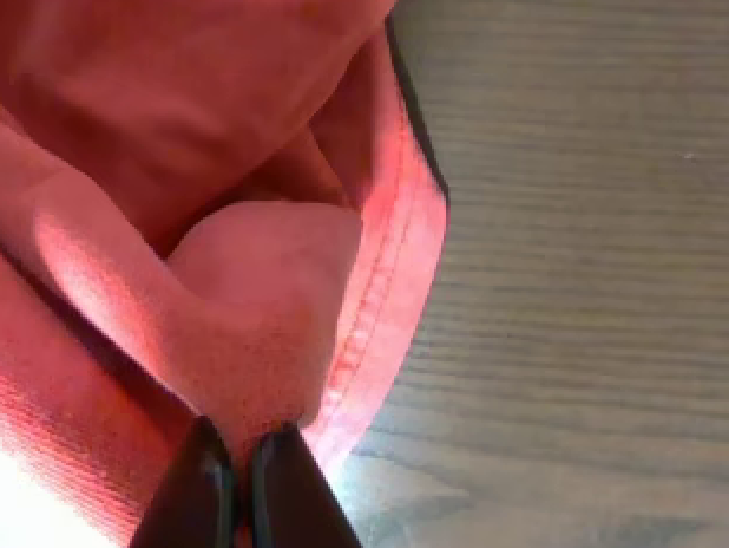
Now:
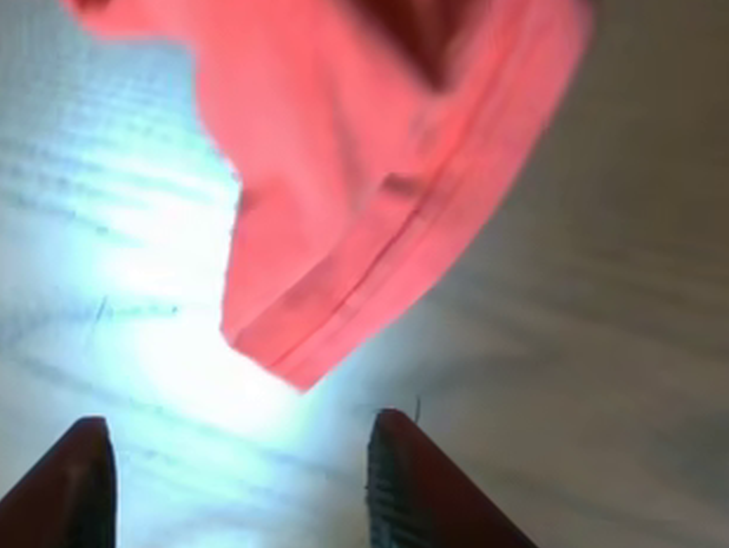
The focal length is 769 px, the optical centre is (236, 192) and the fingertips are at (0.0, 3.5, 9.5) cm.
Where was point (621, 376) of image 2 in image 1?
[543, 500]
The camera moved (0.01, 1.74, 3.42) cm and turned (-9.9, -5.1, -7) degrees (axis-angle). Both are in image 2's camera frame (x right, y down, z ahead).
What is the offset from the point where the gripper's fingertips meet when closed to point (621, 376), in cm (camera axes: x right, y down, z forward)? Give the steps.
Same point in image 1: (543, 500)
Lens distortion: small
Without the rotation = (543, 500) rotated by (9.9, 5.1, 7) degrees = (573, 401)
Parallax in x = 573 - 621 = -48 px
Pixels from centre = 573 - 236 = 337 px
Depth = (focal length * move right - pixels from centre * move ahead) / parallax = (769 * 0.01 - 337 * 3.42) / (-48) = (7.69 - 1152.54) / (-48) = -1144.85 / (-48) = 23.9 cm
Right of the camera ~ 12.2 cm
Down from the camera ~ 5.7 cm
Offset = (right, down, depth) - fingertips = (12.2, 5.7, 23.9) - (0.0, 3.5, 9.5) = (12.2, 2.2, 14.4) cm
Between the fingers? no
